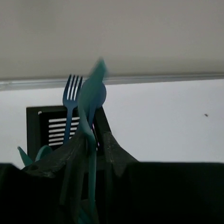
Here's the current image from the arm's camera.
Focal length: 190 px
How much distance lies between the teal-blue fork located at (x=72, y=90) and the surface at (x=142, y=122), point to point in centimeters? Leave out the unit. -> 25.0
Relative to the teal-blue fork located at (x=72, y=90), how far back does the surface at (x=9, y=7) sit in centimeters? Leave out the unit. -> 9.5
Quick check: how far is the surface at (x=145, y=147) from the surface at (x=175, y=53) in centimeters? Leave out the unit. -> 33.8
